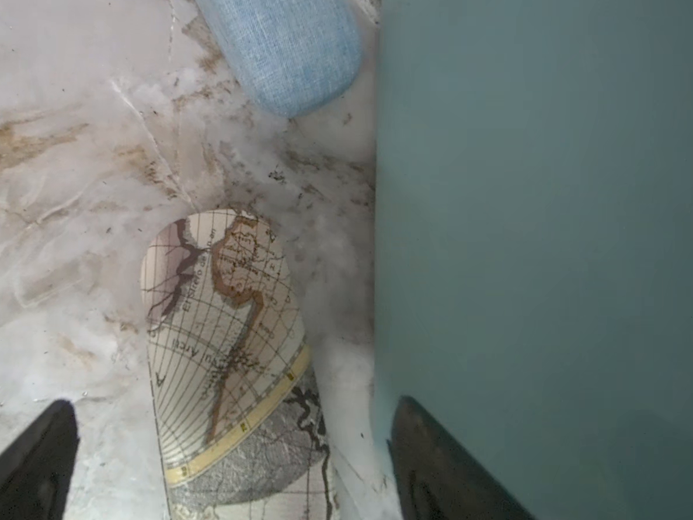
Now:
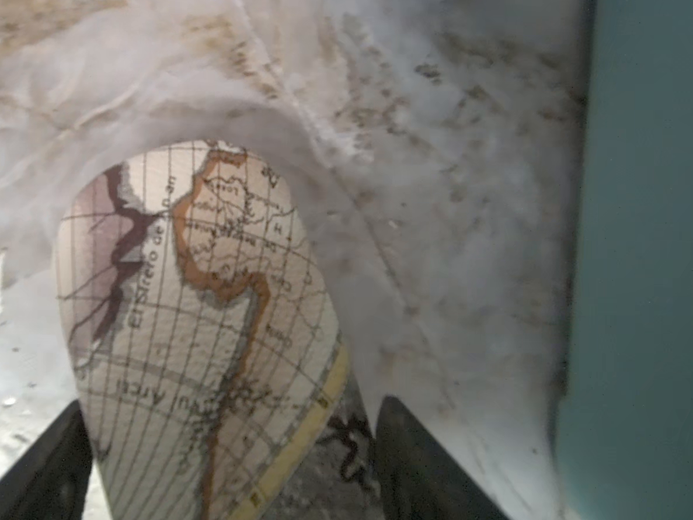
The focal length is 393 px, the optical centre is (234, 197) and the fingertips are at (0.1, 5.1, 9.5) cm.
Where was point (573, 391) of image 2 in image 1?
[377, 391]
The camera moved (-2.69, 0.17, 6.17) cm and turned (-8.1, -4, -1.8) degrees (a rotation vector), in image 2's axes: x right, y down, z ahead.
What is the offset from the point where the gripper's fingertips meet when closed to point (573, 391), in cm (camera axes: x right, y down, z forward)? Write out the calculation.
In image 1: (377, 391)
Lens distortion: small
With the camera's turn undone = (377, 391) rotated by (8.1, 4, 1.8) degrees = (394, 335)
Parallax in x = 394 - 573 = -179 px
Pixels from centre = 394 - 234 = 160 px
Depth = (focal length · move right - pixels from centre · move ahead) / parallax = (393 · (-2.69) - 160 · 6.17) / (-179) = (-1057.17 - 987.2) / (-179) = -2044.37 / (-179) = 11.4 cm
Right of the camera ≈ 9.8 cm
Down from the camera ≈ 5.3 cm
From the fingertips = (right, down, depth) - fingertips = (9.8, 5.3, 11.4) - (0.1, 5.1, 9.5) = (9.7, 0.2, 1.9) cm
Would closing now pinch that exact spot? no
